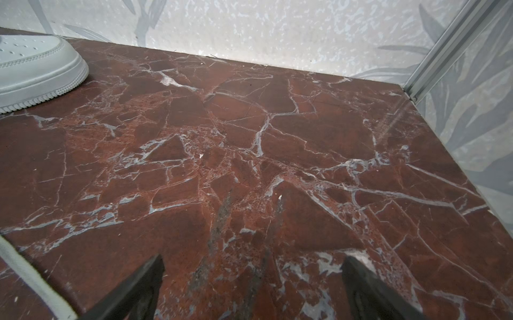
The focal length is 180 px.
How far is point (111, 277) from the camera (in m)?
0.140
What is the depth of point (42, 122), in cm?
22.7
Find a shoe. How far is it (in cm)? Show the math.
Location: (43, 68)
Endpoints: (44, 35), (44, 101)
Span in the image = 101 - 35 = 66 px
Actual span ~ 8.5 cm
Depth = focal length * actual span / span in the image = 180 * 8.5 / 66 = 23.2 cm
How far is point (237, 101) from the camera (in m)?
0.287
